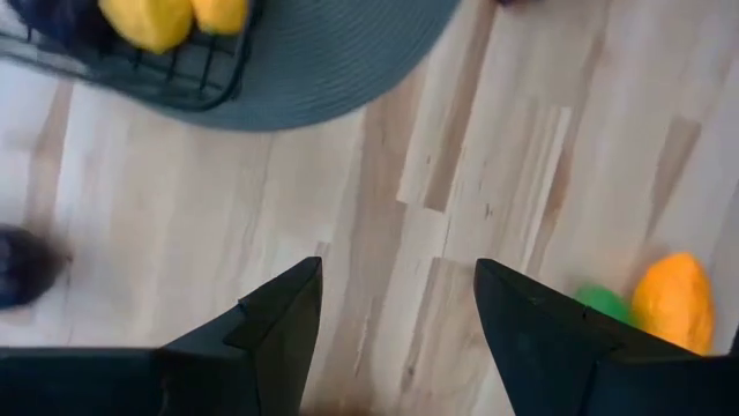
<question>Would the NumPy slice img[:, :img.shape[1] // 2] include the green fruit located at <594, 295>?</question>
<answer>No</answer>
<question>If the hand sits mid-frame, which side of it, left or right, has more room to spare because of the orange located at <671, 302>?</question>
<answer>Left</answer>
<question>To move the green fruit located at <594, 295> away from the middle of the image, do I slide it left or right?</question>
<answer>Right</answer>
